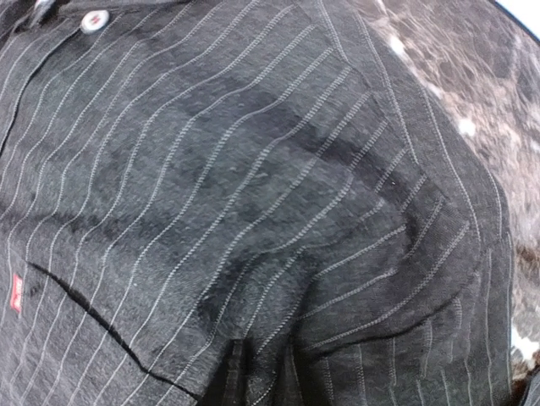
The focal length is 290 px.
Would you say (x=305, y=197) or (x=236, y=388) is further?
(x=305, y=197)

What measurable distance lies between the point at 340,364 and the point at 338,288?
0.090 feet

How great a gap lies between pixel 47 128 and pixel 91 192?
0.132 feet

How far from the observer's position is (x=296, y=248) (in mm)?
91

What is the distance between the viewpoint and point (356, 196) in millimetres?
90

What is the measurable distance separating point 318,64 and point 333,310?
0.09 meters

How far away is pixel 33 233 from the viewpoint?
0.09 meters

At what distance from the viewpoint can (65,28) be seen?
94 millimetres

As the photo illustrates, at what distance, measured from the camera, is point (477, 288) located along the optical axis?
0.292 ft

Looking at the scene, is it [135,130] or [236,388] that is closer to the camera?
[236,388]

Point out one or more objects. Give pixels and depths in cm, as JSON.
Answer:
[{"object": "shirt", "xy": [253, 195], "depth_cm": 9.2}]

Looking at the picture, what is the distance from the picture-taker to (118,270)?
91mm

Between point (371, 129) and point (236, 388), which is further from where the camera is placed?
point (371, 129)

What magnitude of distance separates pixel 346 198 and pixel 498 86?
0.312 feet

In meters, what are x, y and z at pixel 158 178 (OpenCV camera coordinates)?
(-0.038, -0.008, 0.094)

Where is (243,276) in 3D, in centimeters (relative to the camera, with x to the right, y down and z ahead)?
(-0.8, 2.3, 9.0)

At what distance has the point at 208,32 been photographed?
0.320 ft

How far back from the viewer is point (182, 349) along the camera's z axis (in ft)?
0.28
